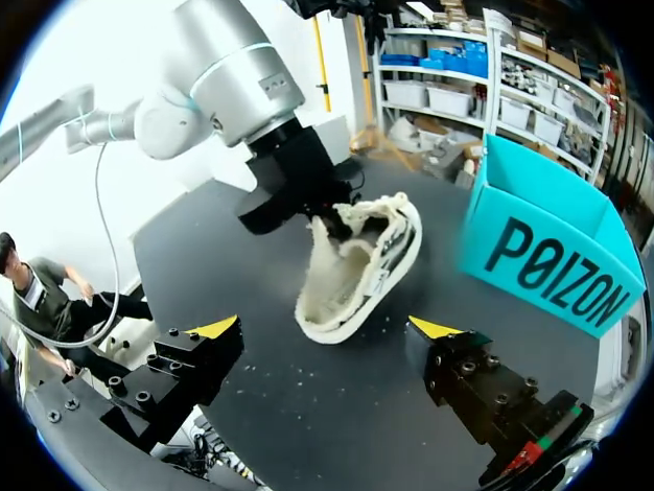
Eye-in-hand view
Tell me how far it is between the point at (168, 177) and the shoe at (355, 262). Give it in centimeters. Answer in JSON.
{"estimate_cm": 151}
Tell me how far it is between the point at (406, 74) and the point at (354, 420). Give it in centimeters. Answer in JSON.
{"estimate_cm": 282}
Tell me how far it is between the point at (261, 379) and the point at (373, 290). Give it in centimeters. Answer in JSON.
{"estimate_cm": 18}
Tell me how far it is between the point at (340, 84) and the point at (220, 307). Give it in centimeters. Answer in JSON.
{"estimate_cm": 234}
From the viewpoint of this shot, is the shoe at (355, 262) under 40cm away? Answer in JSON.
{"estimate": true}
